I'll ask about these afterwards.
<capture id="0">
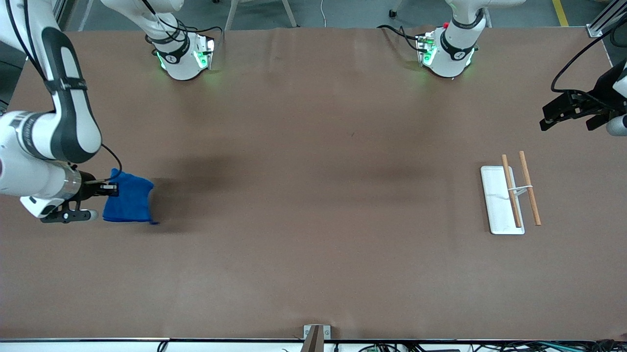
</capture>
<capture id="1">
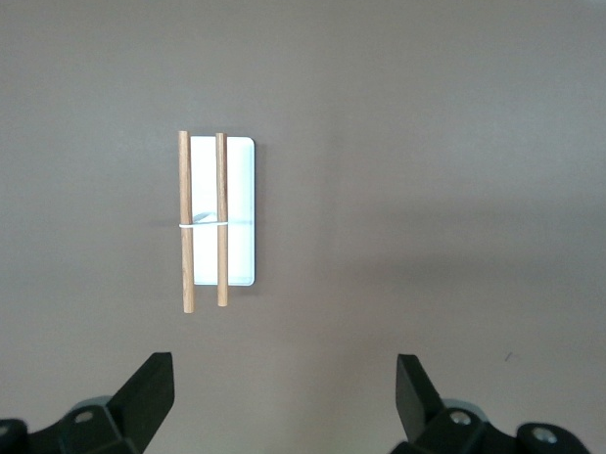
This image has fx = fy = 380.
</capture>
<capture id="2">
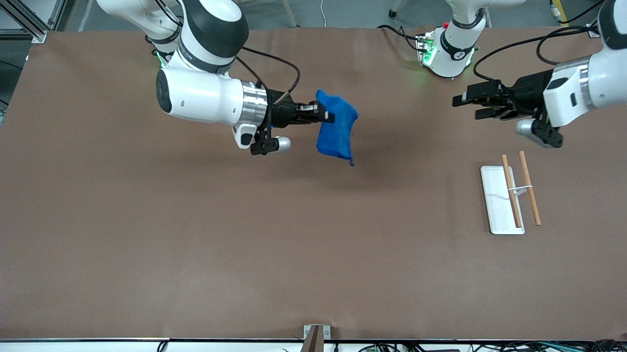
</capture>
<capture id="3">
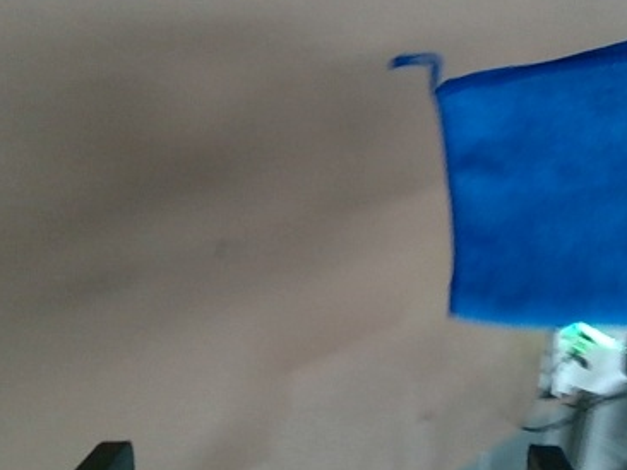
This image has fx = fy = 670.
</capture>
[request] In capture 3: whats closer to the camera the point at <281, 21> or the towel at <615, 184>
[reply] The towel at <615, 184> is closer to the camera.
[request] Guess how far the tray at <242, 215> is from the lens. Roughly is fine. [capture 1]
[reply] Close to 61 cm.
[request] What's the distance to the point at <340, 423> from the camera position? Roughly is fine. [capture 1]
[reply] Roughly 67 cm.
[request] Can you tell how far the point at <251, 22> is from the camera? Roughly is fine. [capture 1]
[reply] Roughly 58 cm from the viewpoint.
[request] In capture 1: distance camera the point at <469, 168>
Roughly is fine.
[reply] Around 61 cm.
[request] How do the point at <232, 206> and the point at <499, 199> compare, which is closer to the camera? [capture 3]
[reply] The point at <499, 199> is closest.
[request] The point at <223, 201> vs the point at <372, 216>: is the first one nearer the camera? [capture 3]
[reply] yes
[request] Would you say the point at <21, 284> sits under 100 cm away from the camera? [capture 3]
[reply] yes
